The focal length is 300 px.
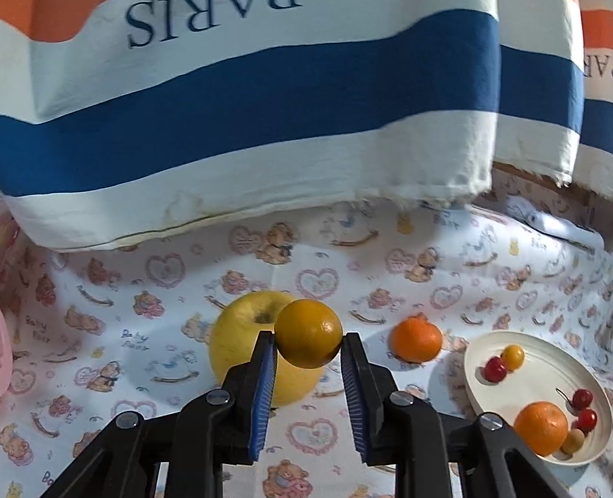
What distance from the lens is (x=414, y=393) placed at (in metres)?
0.229

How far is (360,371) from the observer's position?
89mm

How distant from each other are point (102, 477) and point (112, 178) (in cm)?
17.7

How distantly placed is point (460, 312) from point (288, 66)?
0.285m

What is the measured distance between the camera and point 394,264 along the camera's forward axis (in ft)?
0.839

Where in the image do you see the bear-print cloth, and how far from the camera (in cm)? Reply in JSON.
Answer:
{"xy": [189, 278], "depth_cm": 24.2}

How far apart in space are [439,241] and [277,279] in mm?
146

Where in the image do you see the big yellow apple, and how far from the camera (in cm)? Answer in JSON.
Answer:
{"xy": [237, 342], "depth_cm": 17.8}

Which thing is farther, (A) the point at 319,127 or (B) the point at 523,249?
(B) the point at 523,249

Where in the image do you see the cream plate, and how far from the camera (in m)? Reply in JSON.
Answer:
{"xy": [548, 356], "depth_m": 0.259}

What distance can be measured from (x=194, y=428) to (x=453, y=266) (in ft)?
0.856

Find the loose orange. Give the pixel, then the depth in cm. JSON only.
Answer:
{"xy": [415, 339], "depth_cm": 25.2}

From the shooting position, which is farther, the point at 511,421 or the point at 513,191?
the point at 513,191

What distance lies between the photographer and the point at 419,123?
14.5 centimetres

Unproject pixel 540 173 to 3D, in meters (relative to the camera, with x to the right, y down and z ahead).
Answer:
(0.191, -0.064, 0.188)

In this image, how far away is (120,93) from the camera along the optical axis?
15.7 centimetres

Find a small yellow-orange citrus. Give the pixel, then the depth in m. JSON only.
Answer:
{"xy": [309, 334], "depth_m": 0.110}

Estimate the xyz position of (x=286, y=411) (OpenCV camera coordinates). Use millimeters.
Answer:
(-15, 121, 201)

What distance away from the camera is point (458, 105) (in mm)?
131

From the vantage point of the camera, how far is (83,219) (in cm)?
15.8

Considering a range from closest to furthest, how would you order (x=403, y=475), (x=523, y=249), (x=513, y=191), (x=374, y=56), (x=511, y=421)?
(x=403, y=475), (x=374, y=56), (x=511, y=421), (x=523, y=249), (x=513, y=191)

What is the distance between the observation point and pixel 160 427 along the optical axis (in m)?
0.066
